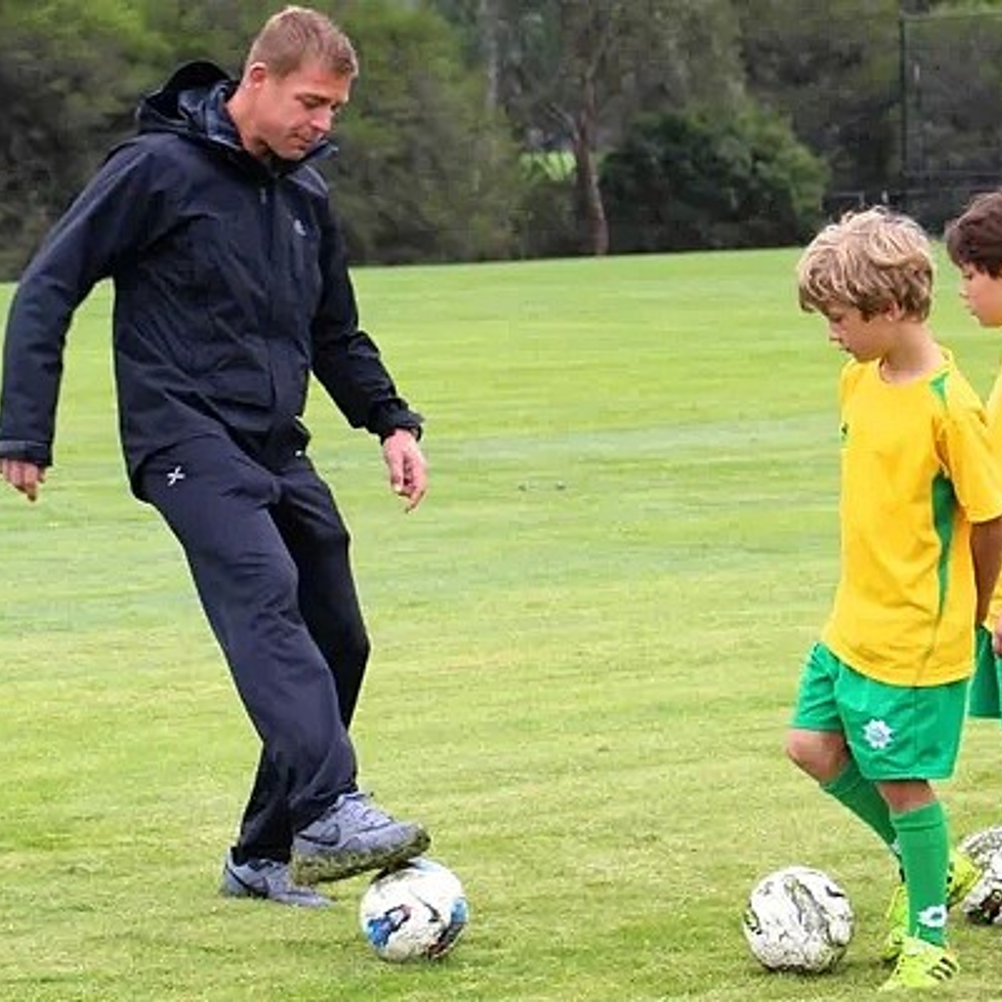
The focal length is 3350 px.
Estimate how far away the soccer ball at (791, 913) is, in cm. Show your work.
Edges: (742, 919), (854, 919)
Actual span ≈ 22.2 cm
Span in the image = 854 − 742 = 112 px
Distance from the camera = focal length × actual span / span in the image = 3350 × 22.2 / 112 = 664.0 cm
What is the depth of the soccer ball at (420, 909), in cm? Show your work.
Edges: (358, 909), (470, 909)
Actual span ≈ 22.6 cm
Span in the image = 470 − 358 = 112 px
Distance from the camera = focal length × actual span / span in the image = 3350 × 22.6 / 112 = 676.0 cm
